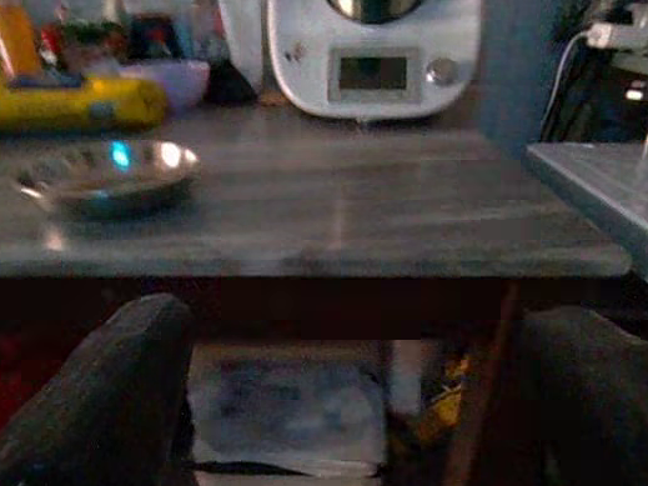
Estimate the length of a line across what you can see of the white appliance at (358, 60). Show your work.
True size: about 26.8 cm
Edges: (272, 60), (477, 60)
Apparent size = 477 - 272 = 205 px
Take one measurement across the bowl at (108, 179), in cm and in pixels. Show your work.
True size: about 13.7 cm
Edges: (20, 191), (197, 168)
Apparent size = sqrt((197 - 20)^2 + (191 - 168)^2) = 178 px
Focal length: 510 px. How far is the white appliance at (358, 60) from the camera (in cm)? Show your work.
Distance = focal length * true size / apparent size = 510 * 26.8 / 205 = 66.7 cm
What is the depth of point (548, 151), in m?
0.59
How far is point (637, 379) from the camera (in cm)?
7.1
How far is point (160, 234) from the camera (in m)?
0.38
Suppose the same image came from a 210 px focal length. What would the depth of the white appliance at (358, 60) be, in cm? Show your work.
Distance = focal length * true size / apparent size = 210 * 26.8 / 205 = 27.5 cm
